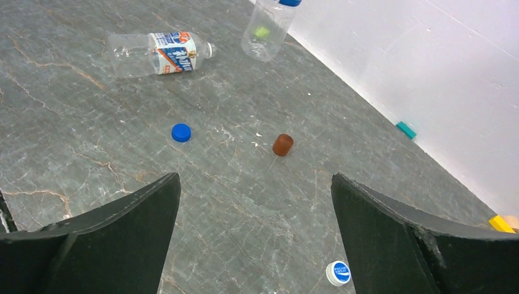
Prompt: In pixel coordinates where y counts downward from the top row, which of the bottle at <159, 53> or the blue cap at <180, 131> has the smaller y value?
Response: The bottle.

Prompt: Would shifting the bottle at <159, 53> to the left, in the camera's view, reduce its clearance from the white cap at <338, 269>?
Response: No.

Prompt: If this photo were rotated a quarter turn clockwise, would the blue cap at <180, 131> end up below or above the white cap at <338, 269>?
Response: Above.

